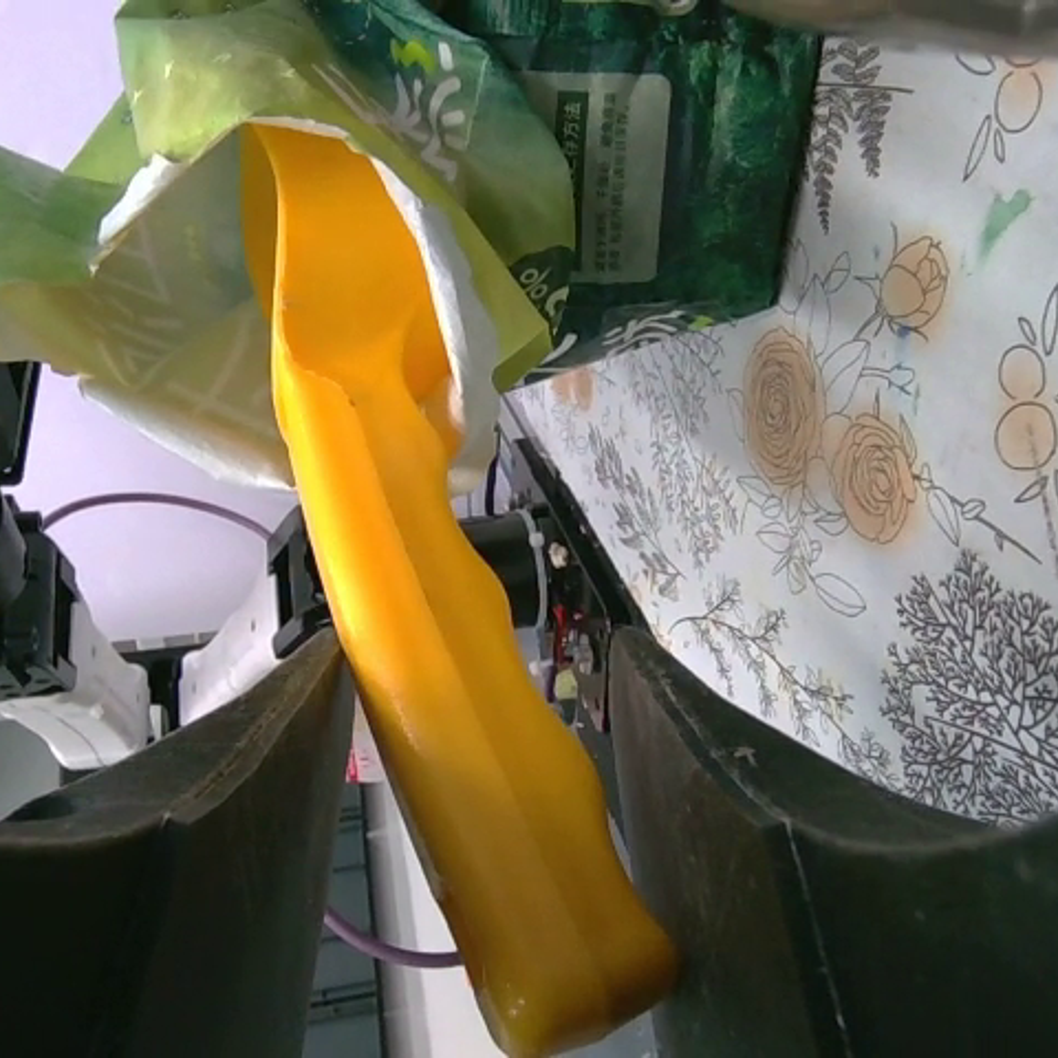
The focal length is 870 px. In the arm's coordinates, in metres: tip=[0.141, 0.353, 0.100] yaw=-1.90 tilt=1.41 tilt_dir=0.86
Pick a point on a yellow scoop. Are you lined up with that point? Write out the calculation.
Yellow scoop: at (567, 957)
Where the gripper would land if lowered straight down: (941, 603)
Error right in the picture ≈ 0.061 m, after correcting for the viewing angle (in raw pixels, the point is left of the landing spot)
Error up in the picture ≈ 0.001 m
Picture right, in the arm's axes = (cos(yaw), sin(yaw)) = (cos(-1.90), sin(-1.90)) = (-0.323, -0.946)
Picture up, in the arm's axes = (-sin(yaw), cos(yaw)) = (0.946, -0.323)
Move = error right × picture right + error up × picture up = 0.061 × (-0.323, -0.946) + 0.001 × (0.946, -0.323) = (-0.019, -0.058) m
New position = tip + move = (0.141, 0.353) + (-0.019, -0.058) = (0.122, 0.295) m
Distance to move = √((-0.019)² + (-0.058)²) = 0.061 m
Lined up (within 0.02 m)? 0.061 ≥ 0.02, so no
